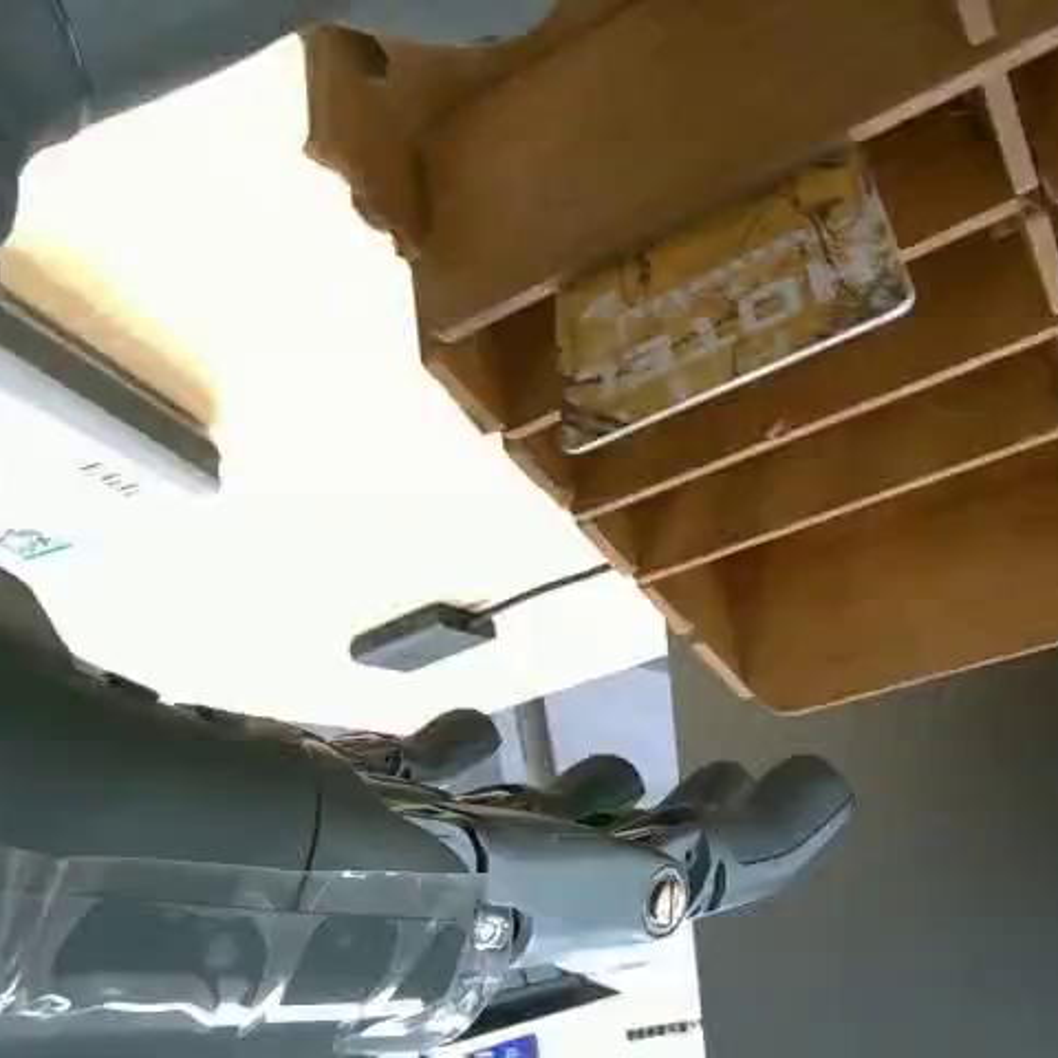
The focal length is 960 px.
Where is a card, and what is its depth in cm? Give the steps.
Position in the image: (737, 298)
Endpoints: (559, 367), (889, 226)
Apparent size = √((889 - 559)² + (367 - 226)²) = 359 px
True size ≈ 5.4 cm
Distance = focal length × true size / apparent size = 960 × 5.4 / 359 = 14.4 cm
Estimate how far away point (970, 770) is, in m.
0.309
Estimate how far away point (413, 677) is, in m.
0.640
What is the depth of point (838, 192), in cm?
14.2
